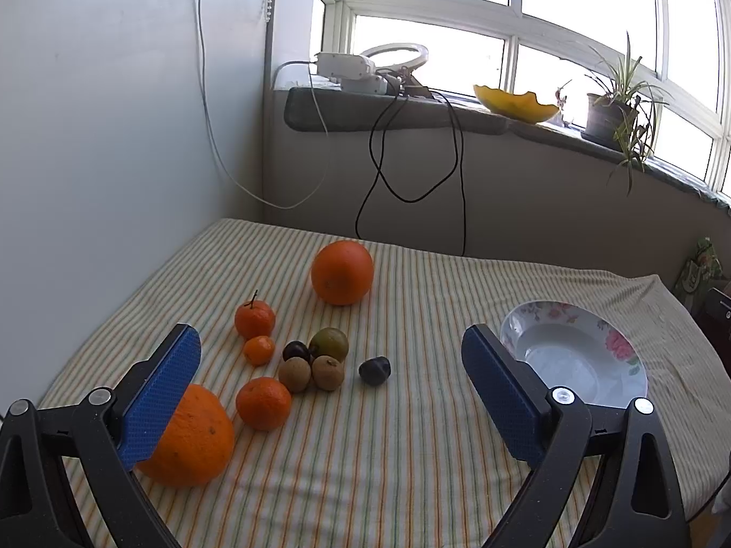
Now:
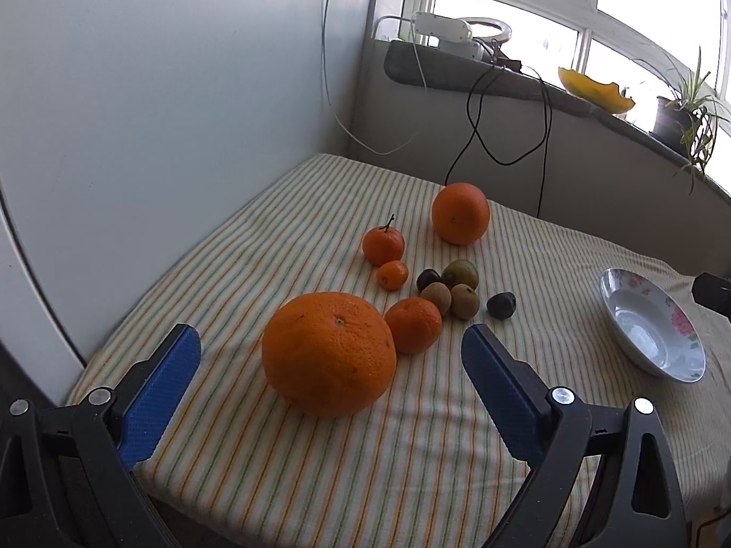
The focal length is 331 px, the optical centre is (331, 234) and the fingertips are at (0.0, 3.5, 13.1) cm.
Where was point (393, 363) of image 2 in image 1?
[227, 445]
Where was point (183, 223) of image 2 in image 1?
[79, 313]
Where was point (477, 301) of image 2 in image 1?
[339, 372]
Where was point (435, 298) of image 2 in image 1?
[287, 375]
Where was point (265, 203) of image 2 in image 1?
[158, 281]
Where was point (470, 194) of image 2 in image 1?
[346, 254]
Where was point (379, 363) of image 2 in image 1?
[201, 448]
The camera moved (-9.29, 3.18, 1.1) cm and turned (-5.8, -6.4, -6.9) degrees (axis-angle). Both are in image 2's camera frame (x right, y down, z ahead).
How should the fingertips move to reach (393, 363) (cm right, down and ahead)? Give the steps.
Match in image 1: (227, 445)
Lens distortion: too large to triangulate
Depth by eye ≈ 16.6 cm
Right of the camera ≈ 3.3 cm
Down from the camera ≈ 7.0 cm
From the fingertips = (right, down, depth) − fingertips = (3.3, 7.0, 16.6) − (0.0, 3.5, 13.1) = (3.3, 3.5, 3.5) cm
If I closed now, would that point be between the fingertips? no
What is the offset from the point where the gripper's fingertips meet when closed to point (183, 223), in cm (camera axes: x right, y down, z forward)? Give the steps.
Match in image 1: (79, 313)
Lens distortion: too large to triangulate
Depth by eye ≈ 25.9 cm
Right of the camera ≈ -12.5 cm
Down from the camera ≈ -0.9 cm
From the fingertips = (right, down, depth) − fingertips = (-12.5, -0.9, 25.9) − (0.0, 3.5, 13.1) = (-12.5, -4.4, 12.8) cm
If I closed now, would that point be between the fingertips? no
